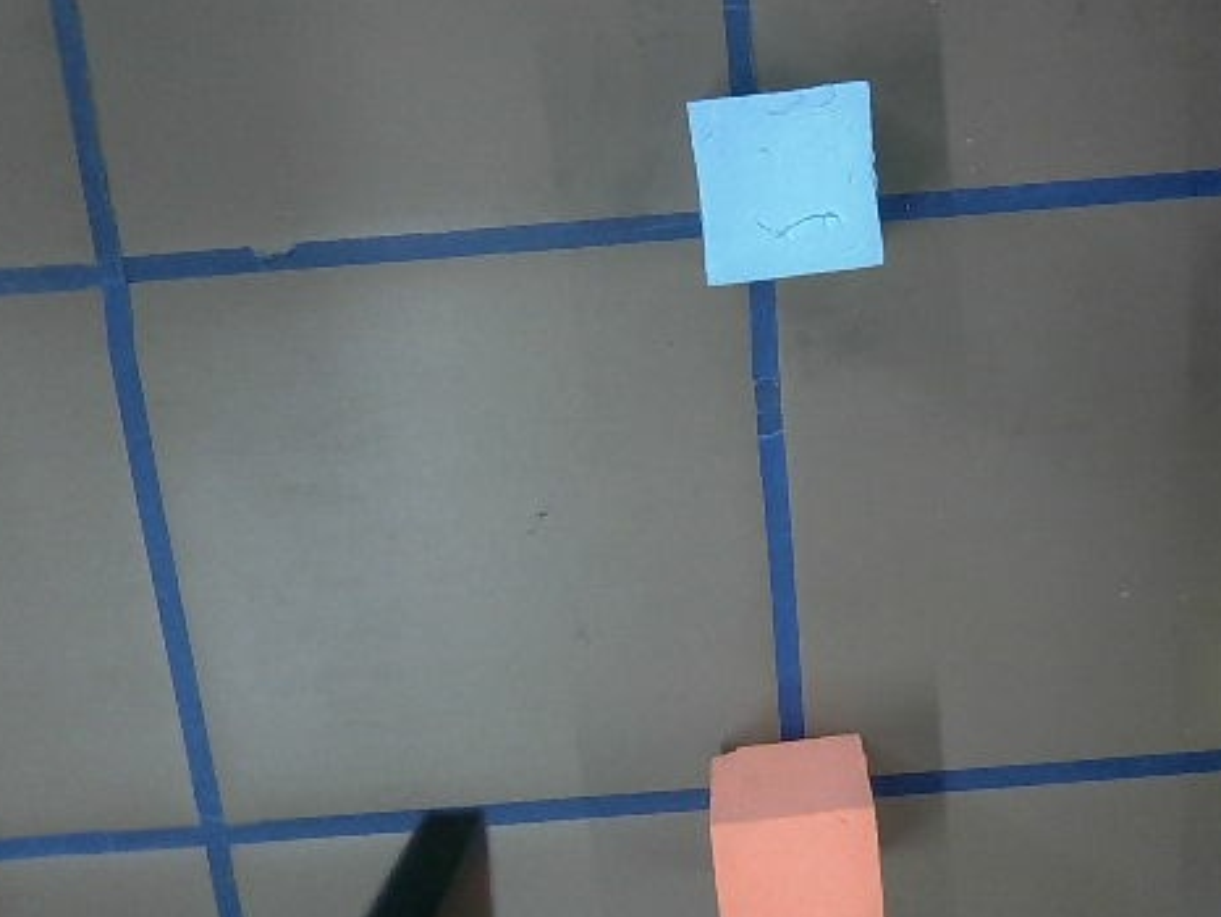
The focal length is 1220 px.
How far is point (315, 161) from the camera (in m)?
0.453
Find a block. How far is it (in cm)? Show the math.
Location: (795, 837)
Endpoints: (713, 858), (877, 841)
Span in pixels = sqrt((877 - 713)^2 + (858 - 841)^2) = 165 px
True span ≈ 6.1 cm
Depth = focal length * true span / span in pixels = 1220 * 6.1 / 165 = 45.1 cm
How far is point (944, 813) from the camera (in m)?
0.512
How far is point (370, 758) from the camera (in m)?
0.505
